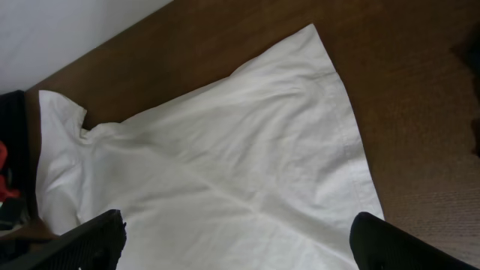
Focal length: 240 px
- fingertip distance (the white cloth at x=230, y=172): 25 cm
